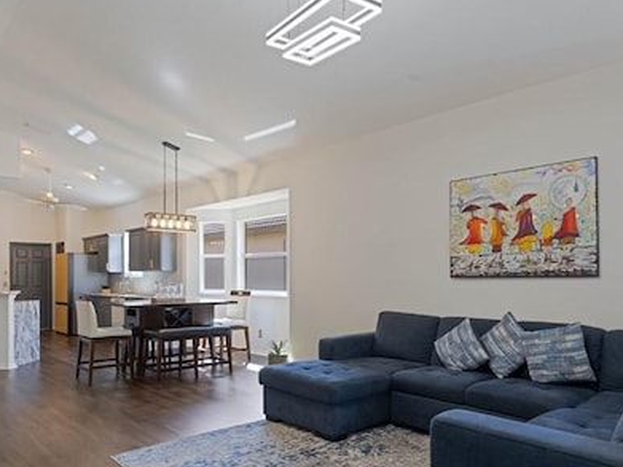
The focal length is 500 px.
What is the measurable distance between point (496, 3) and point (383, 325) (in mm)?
2897

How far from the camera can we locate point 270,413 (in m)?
4.18

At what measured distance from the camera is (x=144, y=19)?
421cm

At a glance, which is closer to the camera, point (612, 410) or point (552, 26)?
point (612, 410)

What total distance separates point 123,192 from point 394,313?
7014 millimetres

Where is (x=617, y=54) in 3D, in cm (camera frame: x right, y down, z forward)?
(219, -127, 388)

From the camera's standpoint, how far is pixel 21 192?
11.1 metres

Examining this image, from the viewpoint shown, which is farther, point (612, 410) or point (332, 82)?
point (332, 82)

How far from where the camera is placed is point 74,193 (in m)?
10.8

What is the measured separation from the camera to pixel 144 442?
364cm

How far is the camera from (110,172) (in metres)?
8.89

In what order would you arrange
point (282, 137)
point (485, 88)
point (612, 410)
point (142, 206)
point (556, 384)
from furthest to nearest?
point (142, 206) → point (282, 137) → point (485, 88) → point (556, 384) → point (612, 410)

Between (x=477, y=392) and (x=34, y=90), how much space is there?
584cm

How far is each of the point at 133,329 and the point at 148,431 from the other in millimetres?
2611

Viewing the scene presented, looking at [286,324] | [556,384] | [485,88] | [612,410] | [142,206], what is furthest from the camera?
[142,206]

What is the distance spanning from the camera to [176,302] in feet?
21.5

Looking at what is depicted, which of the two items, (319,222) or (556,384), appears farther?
(319,222)

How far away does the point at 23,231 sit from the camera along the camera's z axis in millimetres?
11600

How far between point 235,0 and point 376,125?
86.3 inches

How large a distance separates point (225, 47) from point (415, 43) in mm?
1598

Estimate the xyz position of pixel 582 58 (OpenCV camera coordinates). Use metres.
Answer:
(1.99, -1.28, 3.96)

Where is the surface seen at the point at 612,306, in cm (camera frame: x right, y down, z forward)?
(227, 57, 391)

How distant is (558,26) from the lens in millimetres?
3641
